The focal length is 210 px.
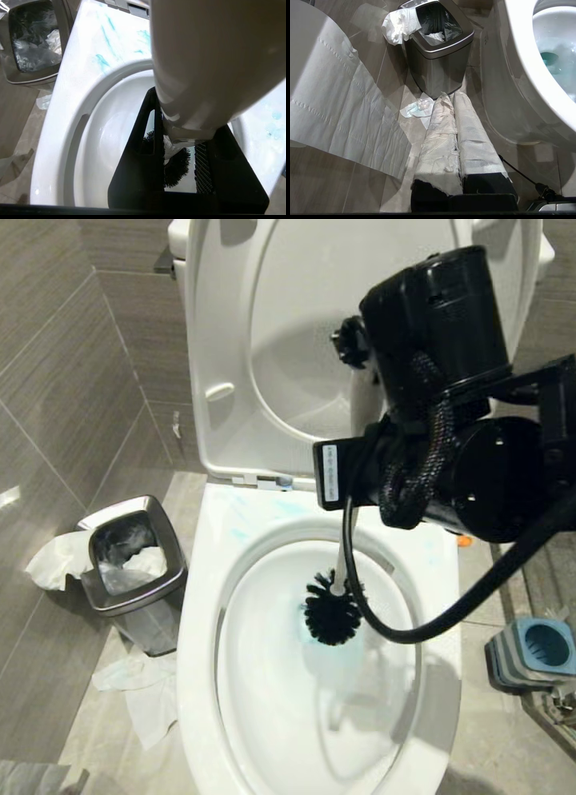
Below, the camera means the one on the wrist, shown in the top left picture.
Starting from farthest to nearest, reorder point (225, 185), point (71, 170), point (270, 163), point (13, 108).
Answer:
point (13, 108)
point (71, 170)
point (270, 163)
point (225, 185)

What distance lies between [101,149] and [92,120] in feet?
0.25

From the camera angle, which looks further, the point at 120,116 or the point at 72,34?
the point at 120,116

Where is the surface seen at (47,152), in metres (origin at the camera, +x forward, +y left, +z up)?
(0.363, 0.158, -0.074)

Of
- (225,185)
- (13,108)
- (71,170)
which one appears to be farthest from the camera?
(13,108)

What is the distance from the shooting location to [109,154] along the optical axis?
0.48 m

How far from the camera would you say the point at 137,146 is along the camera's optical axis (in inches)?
3.38

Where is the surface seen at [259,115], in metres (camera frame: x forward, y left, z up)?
(0.321, -0.184, -0.013)

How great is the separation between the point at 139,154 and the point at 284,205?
0.83 m

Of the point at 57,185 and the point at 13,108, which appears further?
the point at 13,108

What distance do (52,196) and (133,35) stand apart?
0.968ft

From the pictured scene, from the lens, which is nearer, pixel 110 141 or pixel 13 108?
pixel 110 141

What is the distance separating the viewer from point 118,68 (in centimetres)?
35.6

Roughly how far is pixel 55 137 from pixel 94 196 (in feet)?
0.52

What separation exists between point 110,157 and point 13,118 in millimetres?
486

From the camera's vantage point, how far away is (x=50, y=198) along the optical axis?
357mm

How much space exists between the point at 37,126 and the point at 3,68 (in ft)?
1.23

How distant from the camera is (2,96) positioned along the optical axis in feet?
2.26

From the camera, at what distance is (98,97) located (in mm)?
401

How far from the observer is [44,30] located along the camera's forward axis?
25.79 inches

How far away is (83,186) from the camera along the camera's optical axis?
425 millimetres

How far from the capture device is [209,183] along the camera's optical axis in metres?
0.08

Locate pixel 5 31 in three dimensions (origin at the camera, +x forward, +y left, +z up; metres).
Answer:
(0.512, 0.324, 0.178)
